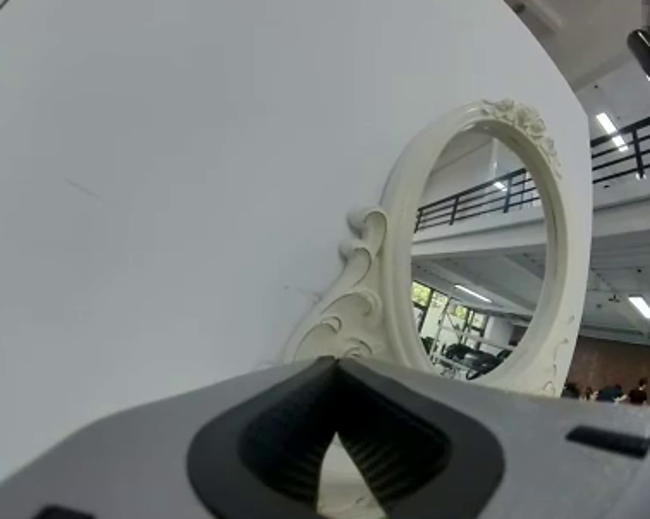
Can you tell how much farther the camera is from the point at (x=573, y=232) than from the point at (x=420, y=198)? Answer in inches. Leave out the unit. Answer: 4.4
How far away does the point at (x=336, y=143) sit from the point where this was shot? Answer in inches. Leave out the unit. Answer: 16.7
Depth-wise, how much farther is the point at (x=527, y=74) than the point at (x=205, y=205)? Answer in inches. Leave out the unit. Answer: 8.2
